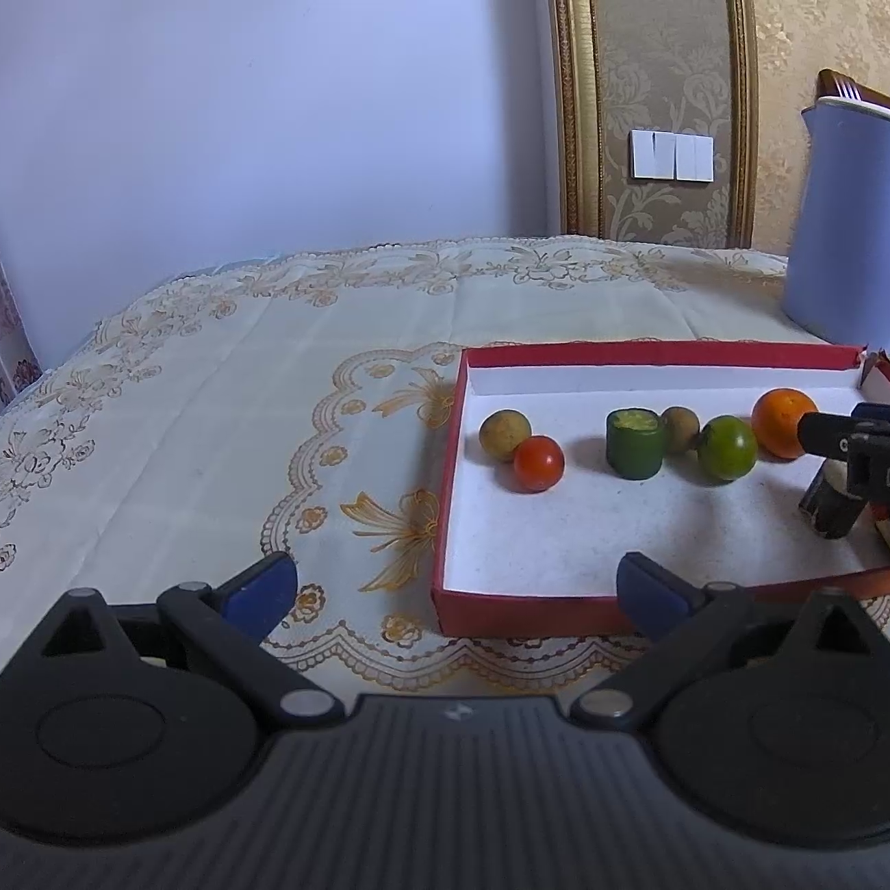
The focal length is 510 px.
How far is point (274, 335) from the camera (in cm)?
44.8
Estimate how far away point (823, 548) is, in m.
0.204
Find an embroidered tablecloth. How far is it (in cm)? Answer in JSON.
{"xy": [198, 411], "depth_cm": 35.3}
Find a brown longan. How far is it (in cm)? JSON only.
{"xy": [504, 433], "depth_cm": 26.4}
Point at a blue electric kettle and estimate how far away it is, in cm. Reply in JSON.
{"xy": [862, 226], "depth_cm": 30.6}
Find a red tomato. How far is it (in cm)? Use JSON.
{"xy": [539, 464], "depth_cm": 24.9}
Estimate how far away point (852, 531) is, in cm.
20.8
